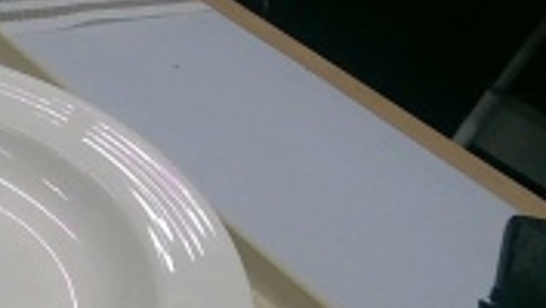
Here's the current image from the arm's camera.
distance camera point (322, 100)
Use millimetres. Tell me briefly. 472 mm, roughly.
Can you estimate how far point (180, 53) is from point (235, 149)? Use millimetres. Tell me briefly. 105 mm
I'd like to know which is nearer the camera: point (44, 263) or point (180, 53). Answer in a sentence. Point (44, 263) is the nearer one.
